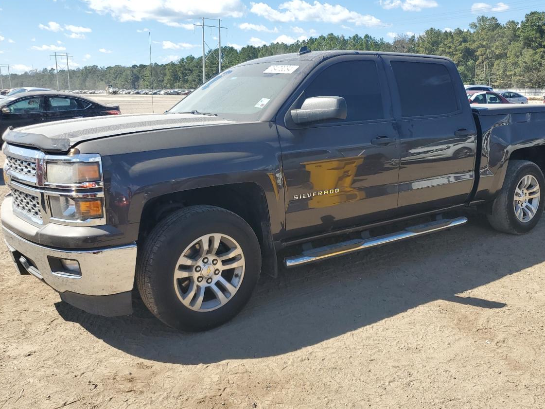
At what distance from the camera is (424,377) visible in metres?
2.91

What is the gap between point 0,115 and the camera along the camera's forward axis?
12.8 meters

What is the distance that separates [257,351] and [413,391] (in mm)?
1013

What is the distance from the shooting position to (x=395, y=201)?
4377 mm

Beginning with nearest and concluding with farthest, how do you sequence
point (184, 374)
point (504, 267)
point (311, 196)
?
point (184, 374)
point (311, 196)
point (504, 267)

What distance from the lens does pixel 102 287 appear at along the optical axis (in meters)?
3.07

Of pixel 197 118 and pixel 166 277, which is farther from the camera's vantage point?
pixel 197 118

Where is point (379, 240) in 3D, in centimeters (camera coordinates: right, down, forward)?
(95, 31, 427)

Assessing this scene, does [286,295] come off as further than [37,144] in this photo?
Yes

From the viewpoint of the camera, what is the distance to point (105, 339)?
340cm

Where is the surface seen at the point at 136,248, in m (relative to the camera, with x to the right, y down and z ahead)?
(-0.86, 0.28, 3.11)

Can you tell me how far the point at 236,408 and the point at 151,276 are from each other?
99cm

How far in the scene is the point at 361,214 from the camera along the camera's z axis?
418 cm

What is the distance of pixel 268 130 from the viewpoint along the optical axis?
11.9 feet

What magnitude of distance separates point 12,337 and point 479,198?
4.54 m

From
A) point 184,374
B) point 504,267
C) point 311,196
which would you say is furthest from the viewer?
point 504,267

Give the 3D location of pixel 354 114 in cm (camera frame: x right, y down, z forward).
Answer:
(69, -77, 412)

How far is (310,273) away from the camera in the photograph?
4.54m

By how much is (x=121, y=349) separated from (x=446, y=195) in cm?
331

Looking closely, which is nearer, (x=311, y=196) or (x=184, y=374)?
(x=184, y=374)

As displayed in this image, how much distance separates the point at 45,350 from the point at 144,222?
1.04 meters

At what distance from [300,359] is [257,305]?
84cm

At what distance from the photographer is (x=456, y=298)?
3982 millimetres
